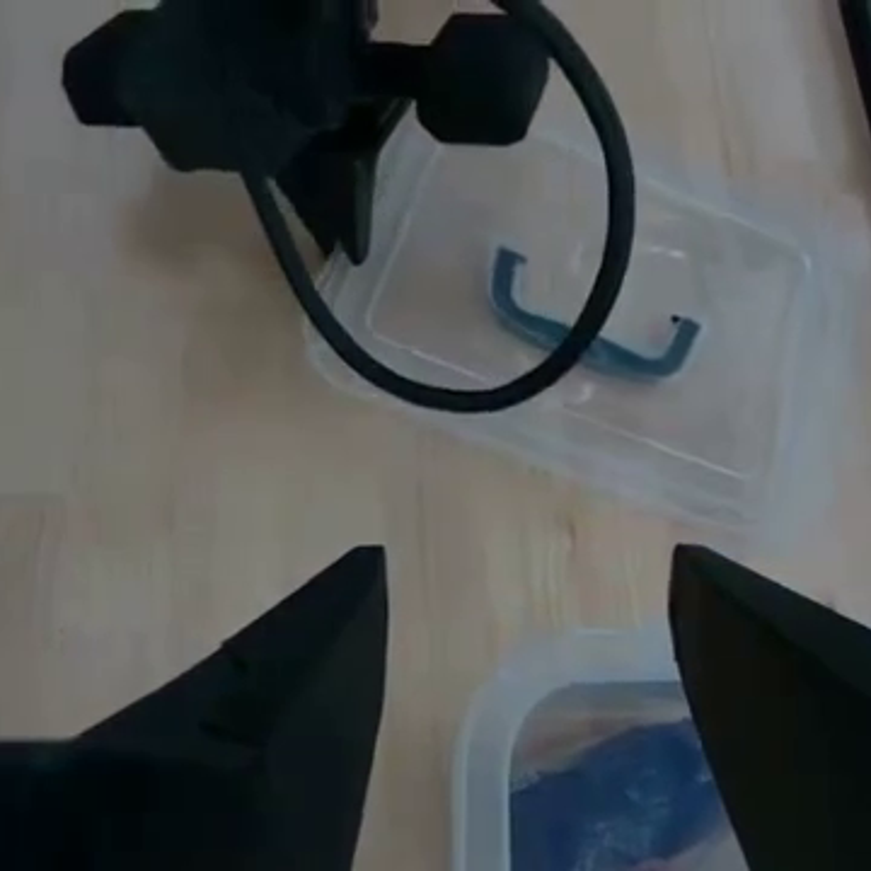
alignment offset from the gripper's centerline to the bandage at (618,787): 5.6 centimeters to the right / 19.6 centimeters down
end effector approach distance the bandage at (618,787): 16.0 centimeters
